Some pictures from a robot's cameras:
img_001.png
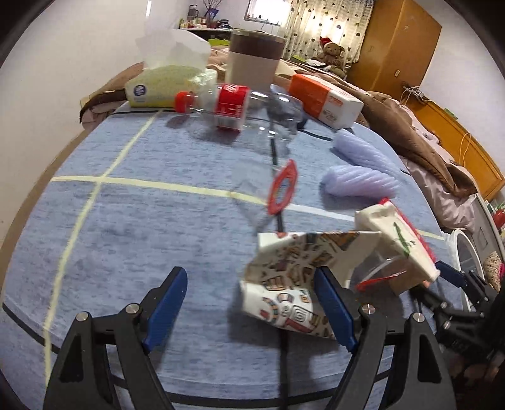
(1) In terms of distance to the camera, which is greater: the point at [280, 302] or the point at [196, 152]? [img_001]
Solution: The point at [196, 152] is the farther one.
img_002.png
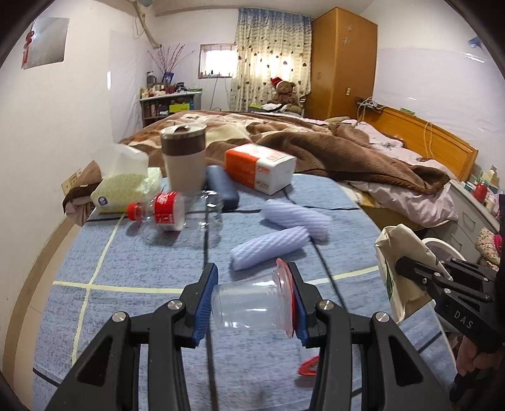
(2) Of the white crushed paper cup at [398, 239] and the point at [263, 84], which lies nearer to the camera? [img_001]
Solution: the white crushed paper cup at [398, 239]
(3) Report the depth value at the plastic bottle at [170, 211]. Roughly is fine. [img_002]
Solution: About 26 centimeters.
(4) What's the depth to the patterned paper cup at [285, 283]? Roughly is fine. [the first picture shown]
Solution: 11 centimeters or so.
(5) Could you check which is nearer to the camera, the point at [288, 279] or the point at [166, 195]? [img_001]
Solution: the point at [288, 279]
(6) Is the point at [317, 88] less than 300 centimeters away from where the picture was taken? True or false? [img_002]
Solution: True.
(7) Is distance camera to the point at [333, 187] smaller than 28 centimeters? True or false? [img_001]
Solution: True.
